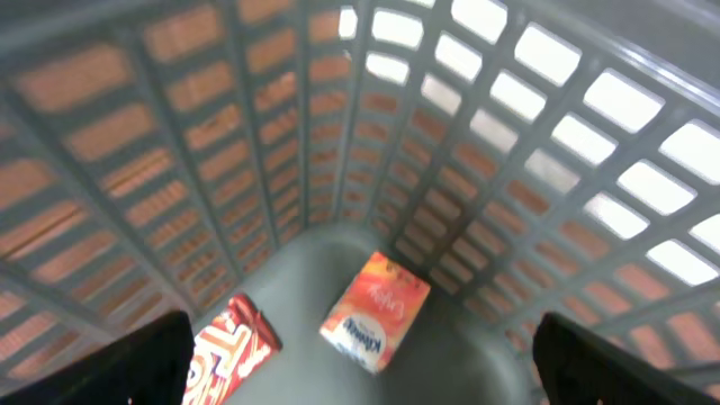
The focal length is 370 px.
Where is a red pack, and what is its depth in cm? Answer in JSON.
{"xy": [231, 344], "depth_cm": 25.8}
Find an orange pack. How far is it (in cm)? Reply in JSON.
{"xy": [375, 309], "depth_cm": 27.4}
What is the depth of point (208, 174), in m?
0.18
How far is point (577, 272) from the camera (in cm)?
20.8
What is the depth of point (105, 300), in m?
0.17
